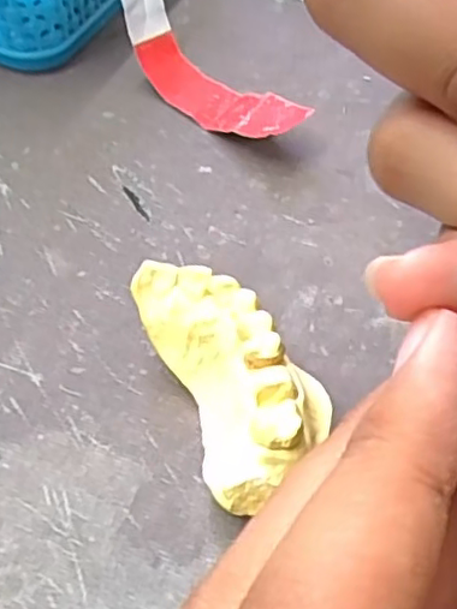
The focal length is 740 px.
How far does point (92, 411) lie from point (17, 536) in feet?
0.11

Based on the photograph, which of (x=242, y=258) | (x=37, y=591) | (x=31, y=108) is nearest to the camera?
(x=37, y=591)

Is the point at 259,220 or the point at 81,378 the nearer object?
the point at 81,378

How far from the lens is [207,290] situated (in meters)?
0.20

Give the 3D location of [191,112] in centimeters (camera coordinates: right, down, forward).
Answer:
(-1.3, -6.8, 26.1)

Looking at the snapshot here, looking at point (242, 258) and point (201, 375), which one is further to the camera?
point (242, 258)

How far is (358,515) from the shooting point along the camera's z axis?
0.07 metres

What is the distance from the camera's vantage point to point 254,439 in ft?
0.56

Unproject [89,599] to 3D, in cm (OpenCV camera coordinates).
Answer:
(-3.1, 6.6, 17.3)

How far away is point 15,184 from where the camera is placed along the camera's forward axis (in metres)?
0.24

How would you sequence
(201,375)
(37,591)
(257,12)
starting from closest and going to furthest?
(37,591) → (201,375) → (257,12)

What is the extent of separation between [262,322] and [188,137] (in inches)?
3.85

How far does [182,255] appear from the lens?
0.23 meters

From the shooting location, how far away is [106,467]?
190 millimetres

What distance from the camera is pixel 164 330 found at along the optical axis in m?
0.20

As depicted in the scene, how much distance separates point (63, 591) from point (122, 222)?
108mm

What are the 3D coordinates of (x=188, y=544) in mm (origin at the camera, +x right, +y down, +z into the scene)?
(-9, 57, 180)

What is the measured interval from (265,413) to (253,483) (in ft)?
0.05

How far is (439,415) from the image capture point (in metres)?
0.08

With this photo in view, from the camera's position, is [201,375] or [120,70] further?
[120,70]

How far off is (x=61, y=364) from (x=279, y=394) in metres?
0.07

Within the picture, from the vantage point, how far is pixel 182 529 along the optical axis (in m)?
0.18

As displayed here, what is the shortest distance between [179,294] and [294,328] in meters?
0.04
